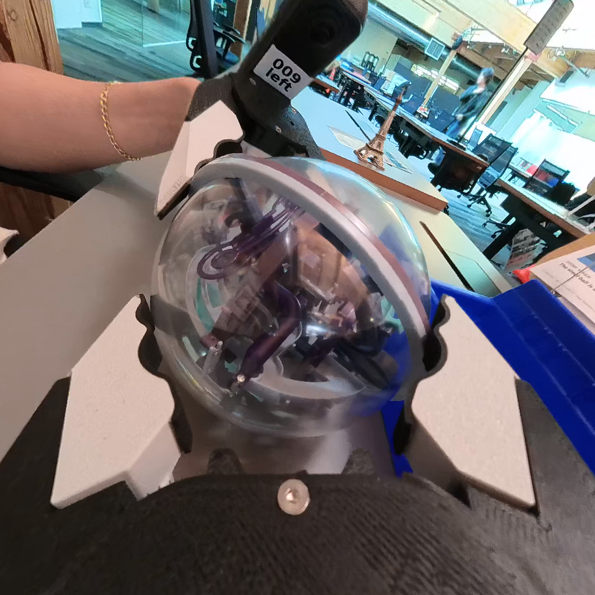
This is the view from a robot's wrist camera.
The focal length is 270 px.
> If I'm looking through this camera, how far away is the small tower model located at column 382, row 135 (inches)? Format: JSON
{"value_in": 30.6}
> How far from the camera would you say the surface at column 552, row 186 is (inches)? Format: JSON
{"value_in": 143.4}
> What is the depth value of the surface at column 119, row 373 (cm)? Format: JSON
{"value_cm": 7.7}
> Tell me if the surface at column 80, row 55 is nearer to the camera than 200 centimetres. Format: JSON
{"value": false}
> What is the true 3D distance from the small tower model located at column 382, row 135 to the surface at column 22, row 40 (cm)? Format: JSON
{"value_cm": 81.9}
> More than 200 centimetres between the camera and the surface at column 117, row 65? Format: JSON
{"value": true}
